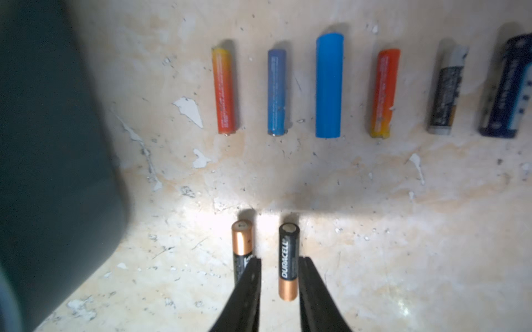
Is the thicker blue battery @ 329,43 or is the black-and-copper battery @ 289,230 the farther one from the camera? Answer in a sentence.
Of the two, the thicker blue battery @ 329,43 and the black-and-copper battery @ 289,230, the farther is the black-and-copper battery.

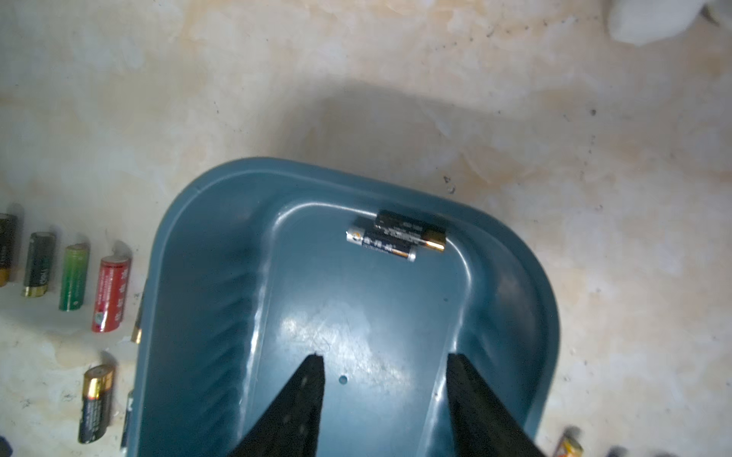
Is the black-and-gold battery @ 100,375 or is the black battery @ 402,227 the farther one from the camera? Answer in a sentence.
Of the two, the black-and-gold battery @ 100,375 and the black battery @ 402,227, the farther is the black-and-gold battery.

